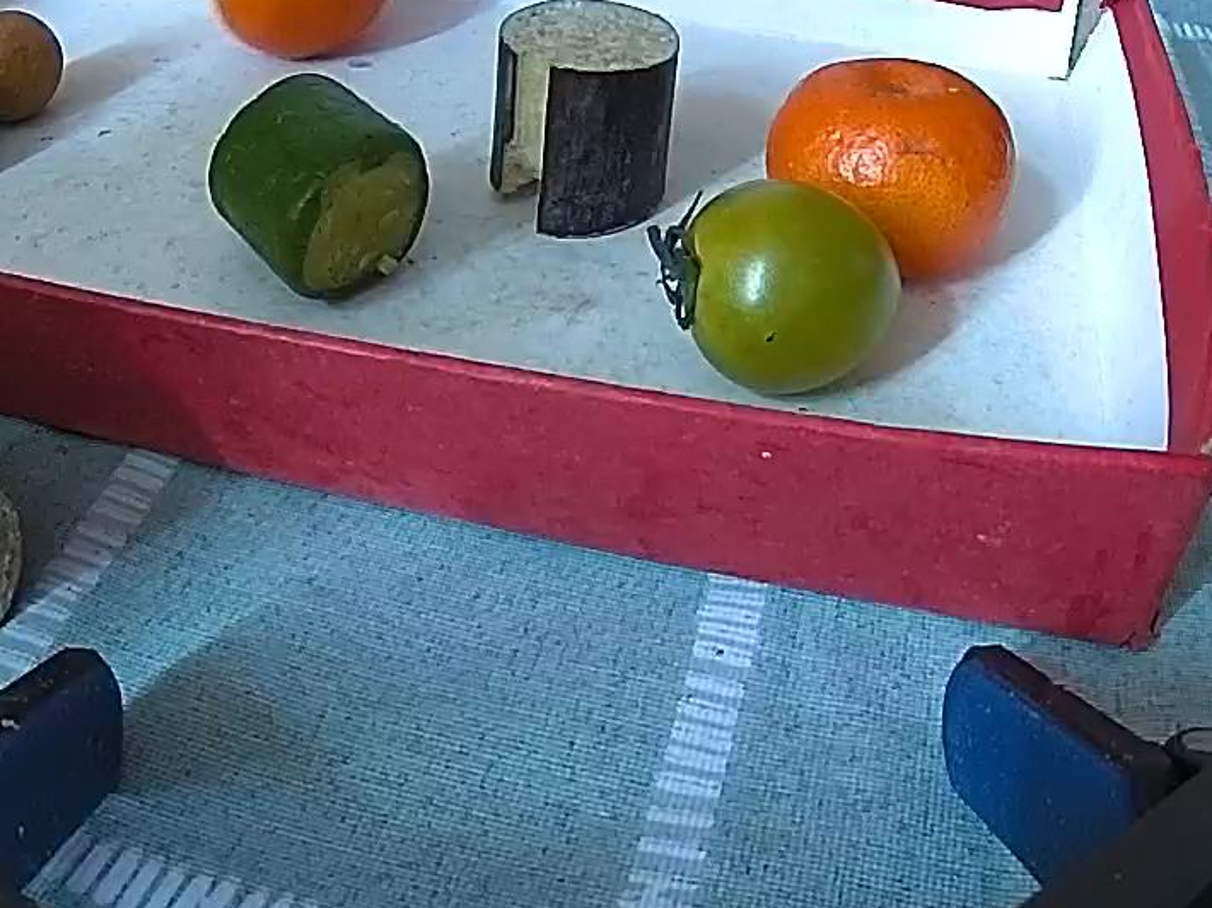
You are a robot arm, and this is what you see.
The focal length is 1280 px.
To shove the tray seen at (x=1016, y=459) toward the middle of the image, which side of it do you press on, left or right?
right
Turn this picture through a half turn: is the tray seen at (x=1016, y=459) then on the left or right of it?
left
